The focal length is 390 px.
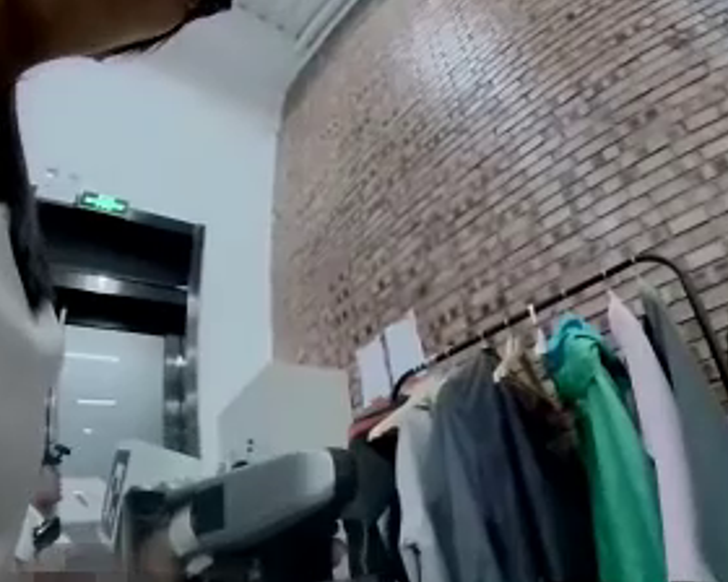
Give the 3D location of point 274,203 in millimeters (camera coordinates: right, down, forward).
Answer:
(-764, -734, 3612)

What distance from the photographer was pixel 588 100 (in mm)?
1266

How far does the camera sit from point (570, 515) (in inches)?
30.23

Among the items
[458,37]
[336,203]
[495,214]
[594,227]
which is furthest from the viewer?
[336,203]

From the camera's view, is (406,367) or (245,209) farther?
(245,209)

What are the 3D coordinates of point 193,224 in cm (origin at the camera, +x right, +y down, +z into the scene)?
(-121.8, -49.0, 302.8)

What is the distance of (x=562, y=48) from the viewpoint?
1443mm

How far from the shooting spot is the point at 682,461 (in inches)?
15.91

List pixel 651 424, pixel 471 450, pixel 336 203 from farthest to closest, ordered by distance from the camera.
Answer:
1. pixel 336 203
2. pixel 471 450
3. pixel 651 424

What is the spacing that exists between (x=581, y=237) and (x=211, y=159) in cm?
322.0

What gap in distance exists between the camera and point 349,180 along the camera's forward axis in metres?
2.552

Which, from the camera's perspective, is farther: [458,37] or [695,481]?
[458,37]

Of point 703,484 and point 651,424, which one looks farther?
point 651,424

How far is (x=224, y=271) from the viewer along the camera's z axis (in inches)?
119.08

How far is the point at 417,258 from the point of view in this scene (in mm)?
1806

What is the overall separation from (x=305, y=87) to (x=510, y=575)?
426.0 cm

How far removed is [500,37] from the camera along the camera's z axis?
5.872 feet

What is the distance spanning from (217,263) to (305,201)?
2.468 feet

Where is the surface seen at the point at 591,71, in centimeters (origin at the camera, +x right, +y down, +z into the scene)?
(75.7, -88.3, 129.1)

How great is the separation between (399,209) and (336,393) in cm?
94.7

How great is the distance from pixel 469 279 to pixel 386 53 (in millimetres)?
2032

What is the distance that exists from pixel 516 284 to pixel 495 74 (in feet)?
3.516

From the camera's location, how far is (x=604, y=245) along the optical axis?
1.064 m
